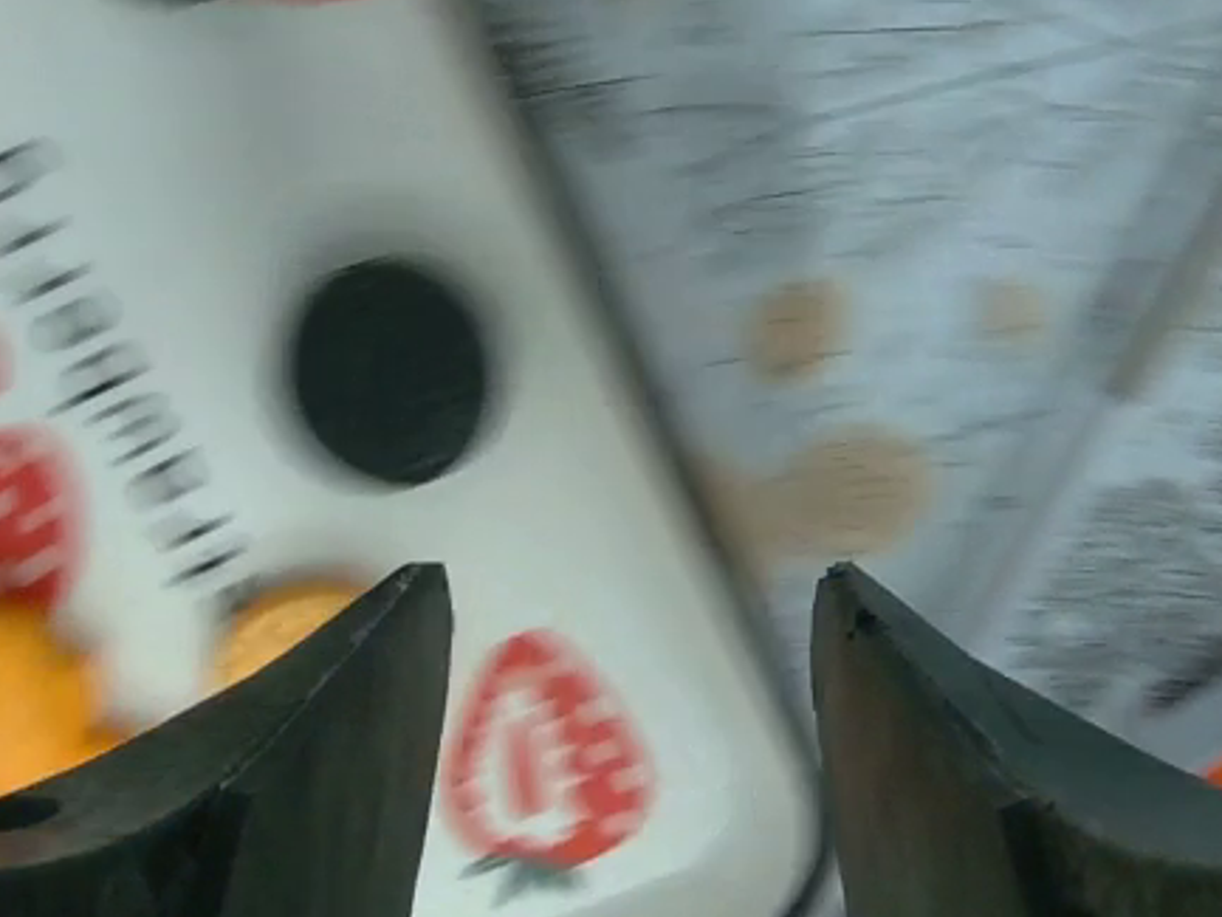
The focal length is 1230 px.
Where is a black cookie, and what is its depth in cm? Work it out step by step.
Location: (393, 351)
Opposite edges: (390, 260), (390, 483)
Size in pixels = 483 - 260 = 223 px
Real size ~ 4.4 cm
Depth = focal length * real size / size in pixels = 1230 * 4.4 / 223 = 24.3 cm
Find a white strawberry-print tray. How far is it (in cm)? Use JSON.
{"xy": [86, 167], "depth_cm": 23.8}
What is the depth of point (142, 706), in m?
0.271
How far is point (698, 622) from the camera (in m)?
0.271
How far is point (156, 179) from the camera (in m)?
0.239
